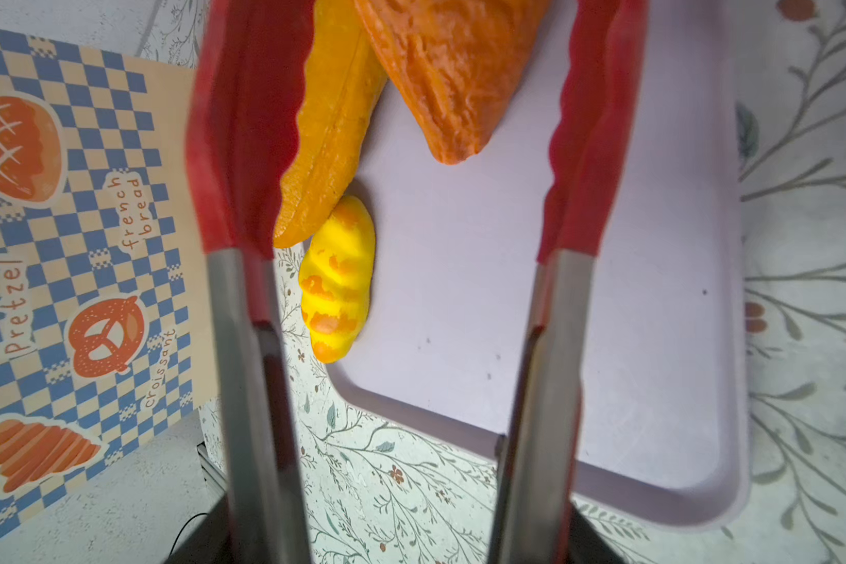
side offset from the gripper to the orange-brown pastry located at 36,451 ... Left by 21.5 cm.
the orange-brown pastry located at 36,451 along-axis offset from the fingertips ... 7.8 cm.
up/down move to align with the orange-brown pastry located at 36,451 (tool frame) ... Down by 10.3 cm.
